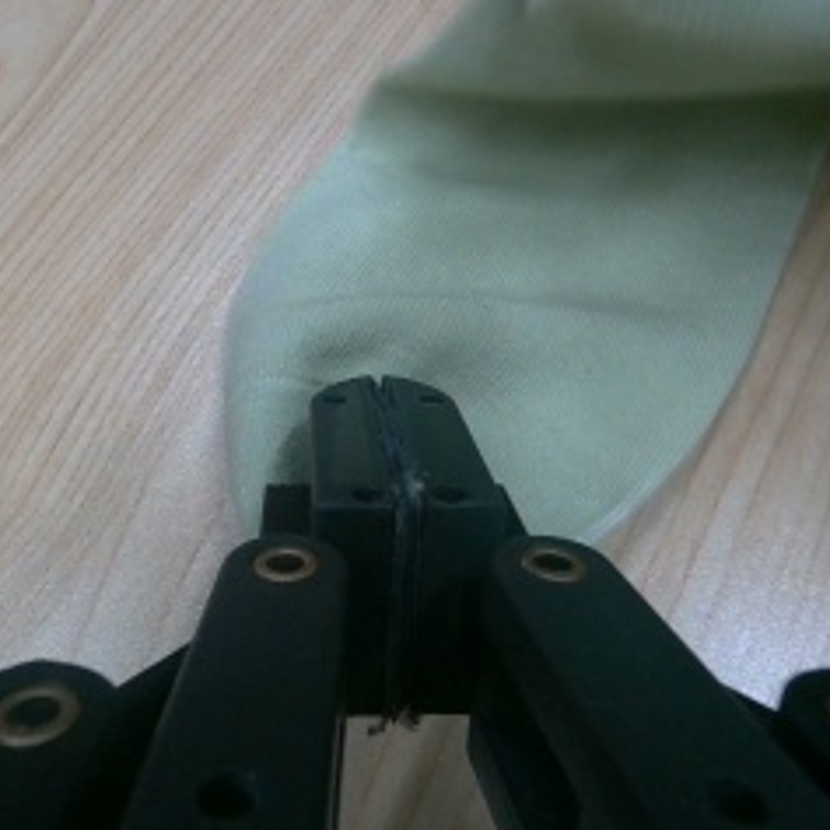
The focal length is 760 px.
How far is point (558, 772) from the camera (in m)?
0.064
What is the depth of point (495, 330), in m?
0.104
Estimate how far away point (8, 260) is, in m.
0.143
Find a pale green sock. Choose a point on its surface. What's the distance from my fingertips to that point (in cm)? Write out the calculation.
Where the fingertips would meet: pixel (369, 471), depth ≈ 11.4 cm
Pale green sock: pixel (530, 246), depth ≈ 11.5 cm
Forward = object depth − fingertip depth = 11.5 − 11.4 = 0.1 cm
Right of the fingertips ≈ 2.5 cm
Down from the fingertips ≈ -3.4 cm
Distance = √(forward² + right² + down²) = √(0.1² + 2.5² + (-3.4)²) = 4.2 cm
